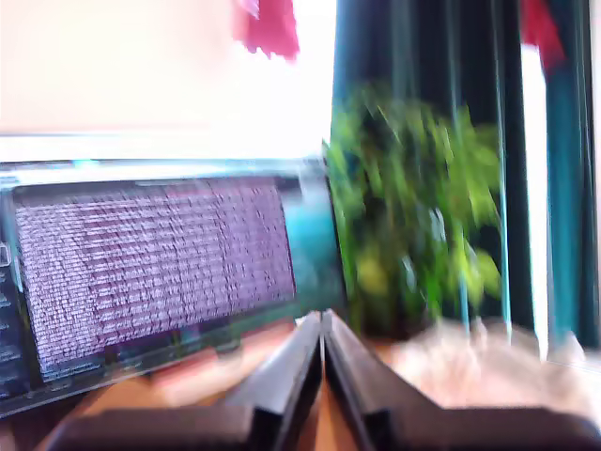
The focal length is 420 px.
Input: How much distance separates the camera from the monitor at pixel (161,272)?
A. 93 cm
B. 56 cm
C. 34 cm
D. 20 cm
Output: B. 56 cm
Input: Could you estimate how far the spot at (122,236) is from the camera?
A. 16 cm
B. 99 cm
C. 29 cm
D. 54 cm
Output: D. 54 cm
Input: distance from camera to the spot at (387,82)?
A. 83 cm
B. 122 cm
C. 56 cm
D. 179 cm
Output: A. 83 cm
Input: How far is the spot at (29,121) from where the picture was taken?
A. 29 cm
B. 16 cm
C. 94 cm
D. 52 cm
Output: D. 52 cm
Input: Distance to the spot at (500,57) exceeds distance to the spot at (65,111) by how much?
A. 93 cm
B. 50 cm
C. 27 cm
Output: C. 27 cm
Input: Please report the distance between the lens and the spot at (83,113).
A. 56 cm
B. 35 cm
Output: A. 56 cm
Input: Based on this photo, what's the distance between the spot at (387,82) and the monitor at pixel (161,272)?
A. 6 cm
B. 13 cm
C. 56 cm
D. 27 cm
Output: C. 56 cm
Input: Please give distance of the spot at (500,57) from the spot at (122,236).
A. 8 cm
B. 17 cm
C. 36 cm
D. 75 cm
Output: D. 75 cm
